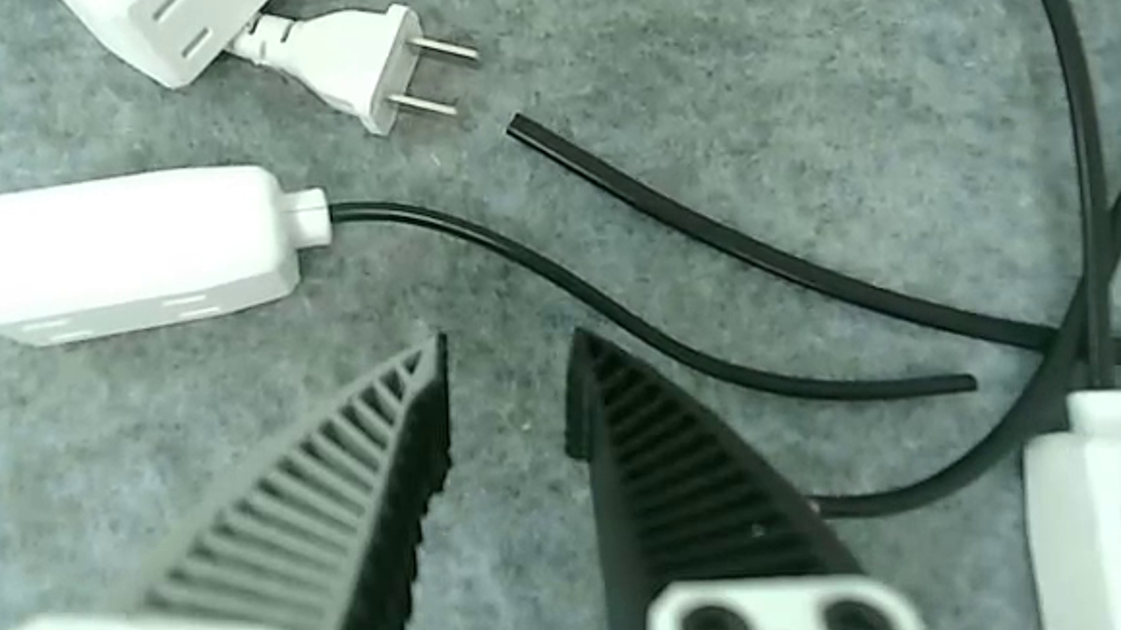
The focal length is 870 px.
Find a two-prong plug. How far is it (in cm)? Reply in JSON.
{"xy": [356, 57], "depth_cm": 17.0}
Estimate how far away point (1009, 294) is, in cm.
17.9
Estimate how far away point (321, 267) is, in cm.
17.1
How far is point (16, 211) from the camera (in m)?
0.142
